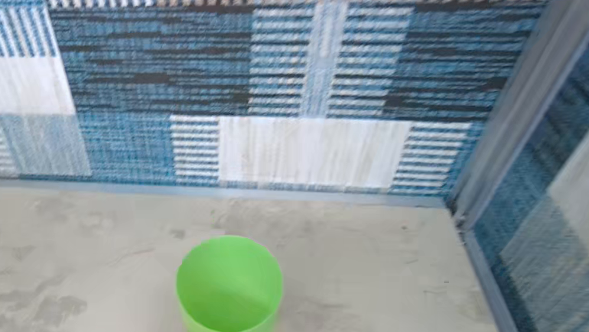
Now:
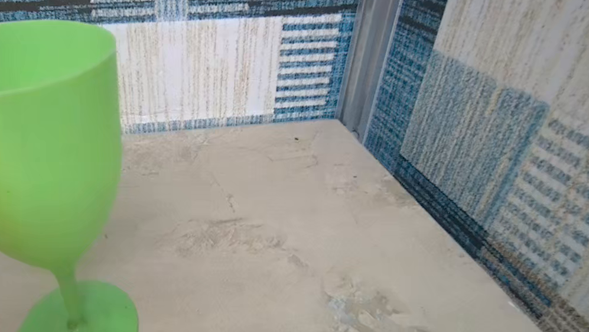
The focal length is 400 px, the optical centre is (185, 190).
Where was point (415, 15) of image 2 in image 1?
[540, 150]
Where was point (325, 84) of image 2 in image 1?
[443, 172]
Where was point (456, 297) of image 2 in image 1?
out of view
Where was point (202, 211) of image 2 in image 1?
[315, 292]
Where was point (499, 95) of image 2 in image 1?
[587, 265]
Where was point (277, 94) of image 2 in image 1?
[396, 175]
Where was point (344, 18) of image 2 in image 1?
[473, 127]
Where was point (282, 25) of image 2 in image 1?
[411, 127]
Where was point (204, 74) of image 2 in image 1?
[333, 155]
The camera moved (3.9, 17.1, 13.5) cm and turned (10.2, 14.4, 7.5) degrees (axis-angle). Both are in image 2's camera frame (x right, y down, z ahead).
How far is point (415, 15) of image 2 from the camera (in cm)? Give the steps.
Same point in image 1: (540, 150)
Lens distortion: small, but non-square pixels can throw off triangulation
Depth by eye ~ 41.1 cm
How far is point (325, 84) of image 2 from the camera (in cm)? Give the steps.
Same point in image 1: (443, 172)
Lens distortion: small, but non-square pixels can throw off triangulation
Depth by eye ~ 50.4 cm
